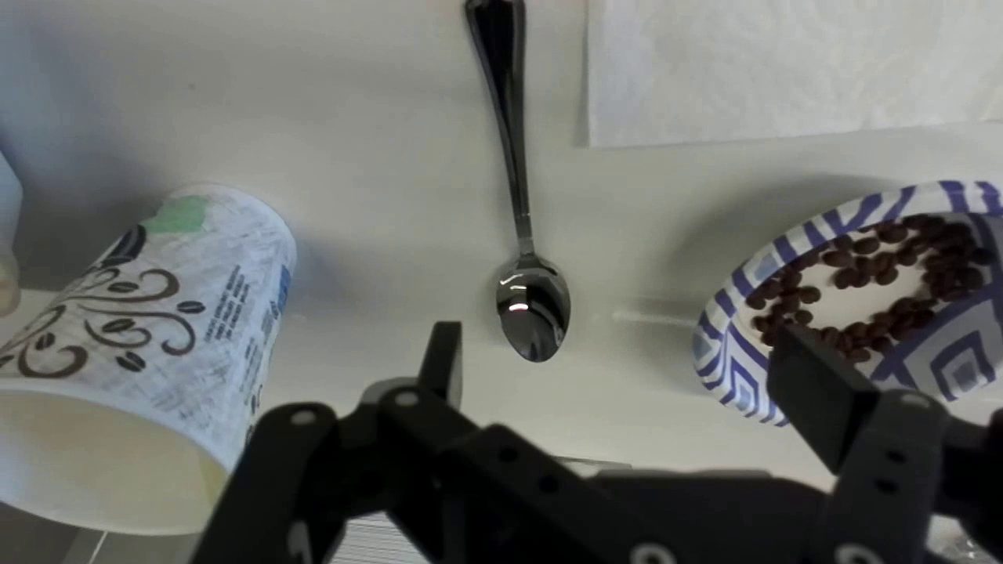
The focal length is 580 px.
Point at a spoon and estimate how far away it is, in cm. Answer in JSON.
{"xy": [530, 296], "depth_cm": 25.7}
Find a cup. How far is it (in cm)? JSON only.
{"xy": [134, 366], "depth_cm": 16.2}
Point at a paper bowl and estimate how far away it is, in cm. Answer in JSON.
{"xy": [945, 361], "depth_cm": 27.1}
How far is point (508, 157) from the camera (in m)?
0.223
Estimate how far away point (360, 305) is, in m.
0.287
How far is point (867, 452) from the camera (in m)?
0.092
